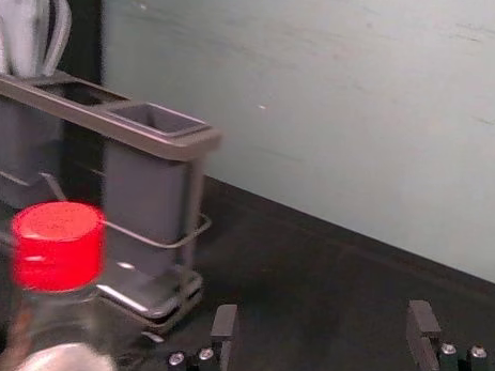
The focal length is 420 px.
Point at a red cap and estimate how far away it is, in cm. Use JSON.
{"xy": [58, 234], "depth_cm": 14.5}
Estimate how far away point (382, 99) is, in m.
0.793
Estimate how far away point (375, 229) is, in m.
0.870
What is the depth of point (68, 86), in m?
0.359
